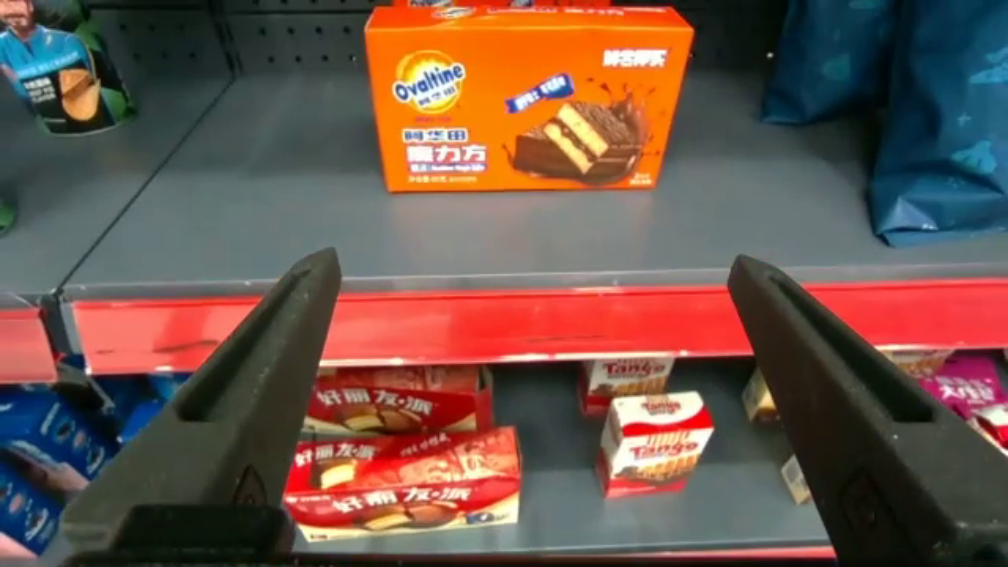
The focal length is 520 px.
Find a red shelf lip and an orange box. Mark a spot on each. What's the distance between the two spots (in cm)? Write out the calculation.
Red shelf lip: pixel (25, 352), depth ≈ 27.1 cm
Orange box: pixel (526, 93), depth ≈ 29.3 cm
Gap in the image plane ≈ 30.3 cm
Depth gap = 29.3 − 27.1 = 2.2 cm
Straight-line distance = √(gap in the image plane² + depth gap²) = √(30.3² + 2.2²) = 30.4 cm
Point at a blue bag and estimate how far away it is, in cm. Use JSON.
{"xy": [939, 181], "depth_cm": 29.3}
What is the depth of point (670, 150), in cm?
37.9
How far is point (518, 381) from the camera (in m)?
0.70
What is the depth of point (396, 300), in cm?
27.3
